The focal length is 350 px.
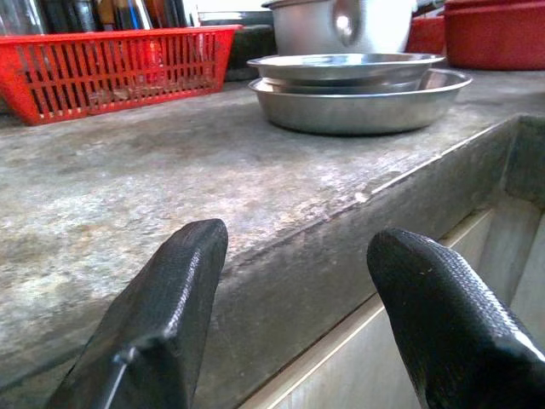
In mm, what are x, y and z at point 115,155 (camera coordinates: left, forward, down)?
(117, 254, -36)

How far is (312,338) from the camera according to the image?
0.184 metres

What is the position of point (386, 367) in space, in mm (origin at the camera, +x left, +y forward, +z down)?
(-87, 272, 129)

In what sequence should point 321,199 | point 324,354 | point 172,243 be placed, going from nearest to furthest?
1. point 172,243
2. point 321,199
3. point 324,354

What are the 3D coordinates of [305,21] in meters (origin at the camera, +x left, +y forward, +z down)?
(-0.040, 0.461, -0.243)

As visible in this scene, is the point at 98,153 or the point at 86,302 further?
the point at 98,153

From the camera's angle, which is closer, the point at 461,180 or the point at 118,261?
the point at 118,261

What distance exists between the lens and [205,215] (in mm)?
162

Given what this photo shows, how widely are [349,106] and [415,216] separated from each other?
3.35 inches

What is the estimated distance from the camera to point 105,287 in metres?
0.117

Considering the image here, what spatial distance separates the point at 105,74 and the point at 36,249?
304 millimetres

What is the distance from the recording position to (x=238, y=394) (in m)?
0.157

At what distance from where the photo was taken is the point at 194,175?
0.207 m

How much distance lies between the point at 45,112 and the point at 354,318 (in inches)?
14.41

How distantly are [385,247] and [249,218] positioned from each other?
0.245ft

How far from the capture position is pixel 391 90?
9.91 inches

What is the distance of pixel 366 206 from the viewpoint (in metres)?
0.175

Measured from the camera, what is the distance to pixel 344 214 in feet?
0.544

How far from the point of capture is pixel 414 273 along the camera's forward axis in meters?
0.078

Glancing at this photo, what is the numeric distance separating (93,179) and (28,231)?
0.062 m

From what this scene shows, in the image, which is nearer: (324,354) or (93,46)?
(324,354)

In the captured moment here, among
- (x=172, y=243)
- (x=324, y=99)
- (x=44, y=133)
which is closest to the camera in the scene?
(x=172, y=243)

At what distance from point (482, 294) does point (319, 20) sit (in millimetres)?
465
